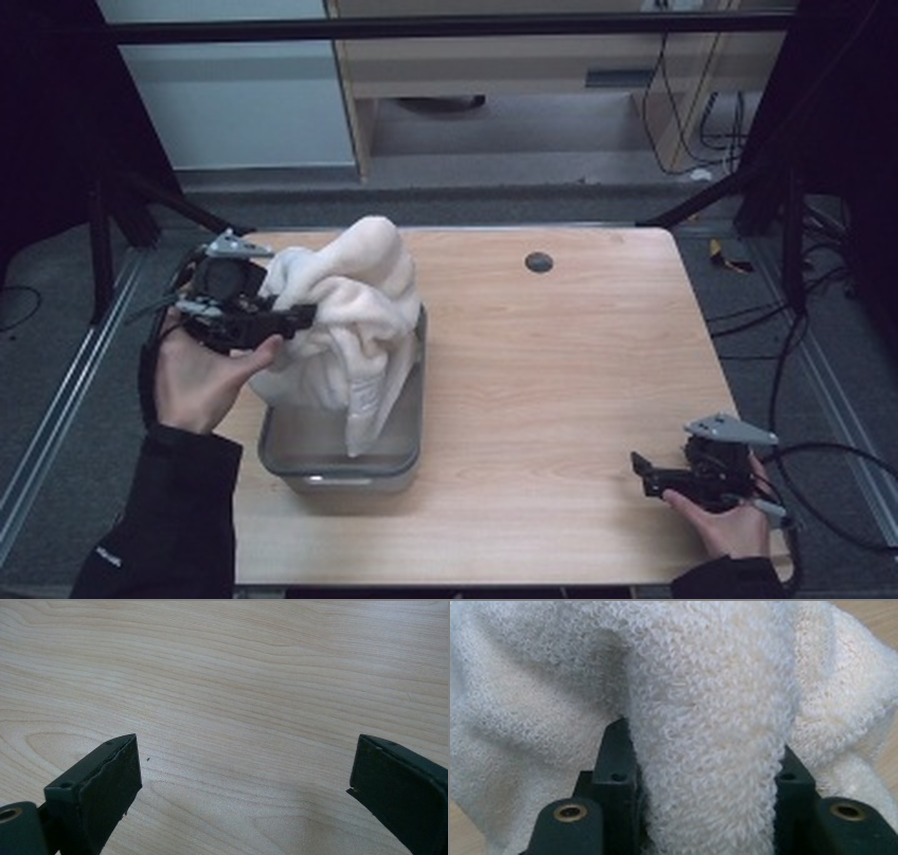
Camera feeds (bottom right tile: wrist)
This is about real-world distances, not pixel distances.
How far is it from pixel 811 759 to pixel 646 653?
1.99 inches

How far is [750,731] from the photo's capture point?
0.080 m

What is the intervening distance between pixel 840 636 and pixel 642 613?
6.6cm

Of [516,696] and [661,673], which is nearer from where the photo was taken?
[661,673]

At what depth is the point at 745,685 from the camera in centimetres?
8.1

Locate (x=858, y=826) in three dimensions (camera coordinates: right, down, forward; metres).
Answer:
(0.031, 0.017, 0.070)

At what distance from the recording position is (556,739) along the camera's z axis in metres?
0.114

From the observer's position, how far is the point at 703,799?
80 mm

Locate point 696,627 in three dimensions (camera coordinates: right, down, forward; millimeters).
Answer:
(4, -20, 81)

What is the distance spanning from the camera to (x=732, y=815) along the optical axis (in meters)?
0.079

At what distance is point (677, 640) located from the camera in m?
0.080

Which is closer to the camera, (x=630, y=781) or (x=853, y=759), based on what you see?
(x=630, y=781)

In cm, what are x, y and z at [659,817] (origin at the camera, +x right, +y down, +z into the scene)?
(-0.3, 1.9, 8.3)

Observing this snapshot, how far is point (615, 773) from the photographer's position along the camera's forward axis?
0.265 feet

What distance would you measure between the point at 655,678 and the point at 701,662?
1.0 centimetres

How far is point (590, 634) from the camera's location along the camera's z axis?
8.9cm

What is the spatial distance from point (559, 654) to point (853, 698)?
7.8cm

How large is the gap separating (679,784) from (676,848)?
0.013m

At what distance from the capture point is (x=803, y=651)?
4.21 inches

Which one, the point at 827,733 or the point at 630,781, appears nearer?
the point at 630,781

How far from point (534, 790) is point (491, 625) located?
5.6cm
